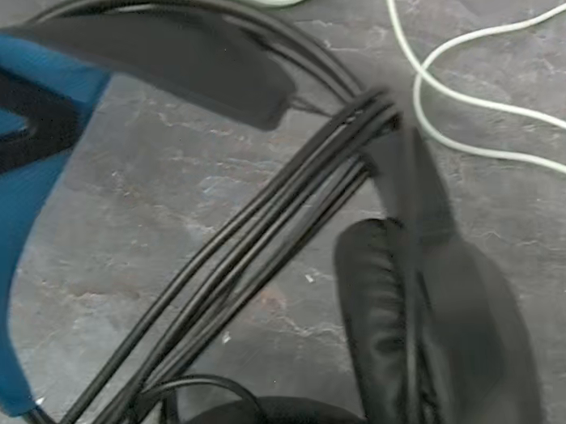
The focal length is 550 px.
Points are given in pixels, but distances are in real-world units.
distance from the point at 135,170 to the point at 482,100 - 22.1 centimetres
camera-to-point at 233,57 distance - 18.7 centimetres
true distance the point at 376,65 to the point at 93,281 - 21.4 centimetres
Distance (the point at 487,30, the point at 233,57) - 25.8 centimetres
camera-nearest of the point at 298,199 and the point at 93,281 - the point at 298,199
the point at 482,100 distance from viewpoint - 34.1 centimetres
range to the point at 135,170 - 36.9 centimetres
